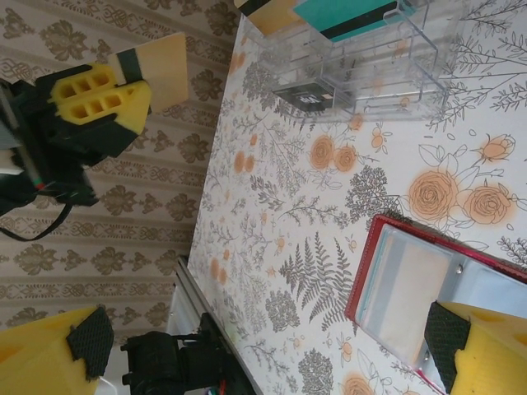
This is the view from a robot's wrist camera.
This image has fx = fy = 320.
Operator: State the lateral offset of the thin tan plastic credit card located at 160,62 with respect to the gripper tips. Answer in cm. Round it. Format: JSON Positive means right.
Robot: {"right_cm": -8}
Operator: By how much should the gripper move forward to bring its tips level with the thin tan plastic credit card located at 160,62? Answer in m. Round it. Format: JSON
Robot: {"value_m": 0.19}
